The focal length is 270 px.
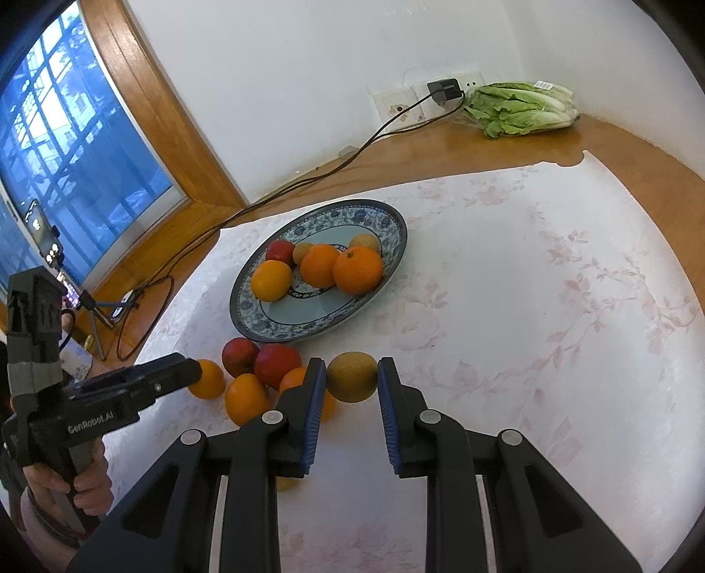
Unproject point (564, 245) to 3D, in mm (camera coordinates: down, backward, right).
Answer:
(-38, -153, 157)

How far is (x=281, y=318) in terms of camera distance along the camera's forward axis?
0.716 ft

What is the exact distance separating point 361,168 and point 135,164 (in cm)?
73.3

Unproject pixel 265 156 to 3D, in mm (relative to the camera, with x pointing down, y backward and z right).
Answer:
(-281, -473, -173)

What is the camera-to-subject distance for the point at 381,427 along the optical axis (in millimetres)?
135

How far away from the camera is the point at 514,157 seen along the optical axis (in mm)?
272

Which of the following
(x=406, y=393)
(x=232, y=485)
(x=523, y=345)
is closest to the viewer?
(x=232, y=485)

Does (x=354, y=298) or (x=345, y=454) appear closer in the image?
(x=345, y=454)

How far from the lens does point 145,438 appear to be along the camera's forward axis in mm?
190

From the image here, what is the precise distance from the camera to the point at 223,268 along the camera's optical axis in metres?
0.344

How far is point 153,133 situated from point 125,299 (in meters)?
0.434

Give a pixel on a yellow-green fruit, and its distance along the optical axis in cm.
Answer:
(351, 376), 12.0 cm

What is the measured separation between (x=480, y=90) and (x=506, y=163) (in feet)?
0.653

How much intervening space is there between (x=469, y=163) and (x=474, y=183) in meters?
0.071

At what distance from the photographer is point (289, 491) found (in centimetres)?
12.5

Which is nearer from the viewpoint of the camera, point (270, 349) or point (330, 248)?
point (270, 349)

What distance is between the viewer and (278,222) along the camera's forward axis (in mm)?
386

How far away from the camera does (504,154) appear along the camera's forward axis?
0.283 metres
